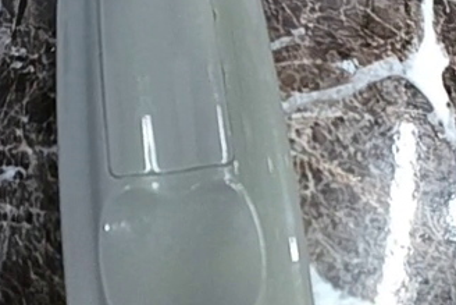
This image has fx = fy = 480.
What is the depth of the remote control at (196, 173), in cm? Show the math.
Actual size: about 4.6 cm
Edges: (61, 189), (291, 163)
Size in pixels = sqrt((291 - 61)^2 + (189 - 163)^2) = 231 px
Depth = focal length * actual size / size in pixels = 480 * 4.6 / 231 = 9.6 cm
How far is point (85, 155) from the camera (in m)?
0.092
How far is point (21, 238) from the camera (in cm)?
10.7
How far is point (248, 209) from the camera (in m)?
0.087
